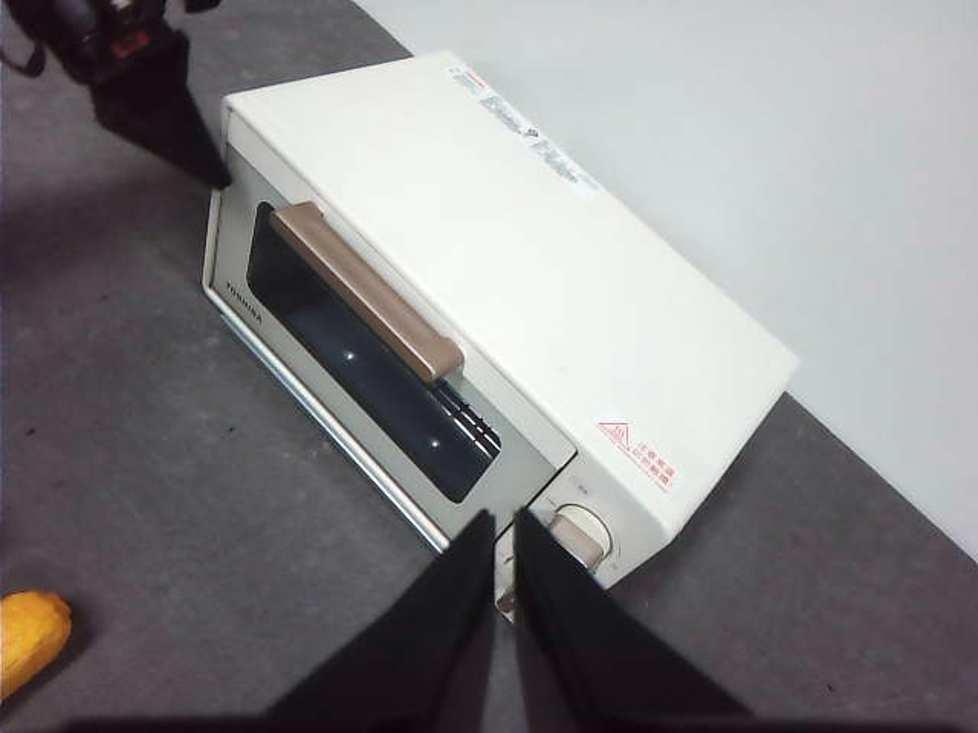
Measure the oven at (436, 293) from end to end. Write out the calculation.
Physical span: about 36.5 cm
Opposite edges: (222, 105), (690, 518)
Span in pixels = sqrt((690 - 222)^2 + (518 - 105)^2) = 624 px
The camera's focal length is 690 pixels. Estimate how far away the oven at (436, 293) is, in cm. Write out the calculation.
Depth = focal length * physical span / span in pixels = 690 * 36.5 / 624 = 40.4 cm
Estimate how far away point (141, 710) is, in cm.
38.6
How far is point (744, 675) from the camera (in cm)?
55.3
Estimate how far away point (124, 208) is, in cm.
59.1
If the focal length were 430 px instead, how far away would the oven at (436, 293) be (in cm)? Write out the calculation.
Depth = focal length * physical span / span in pixels = 430 * 36.5 / 624 = 25.2 cm
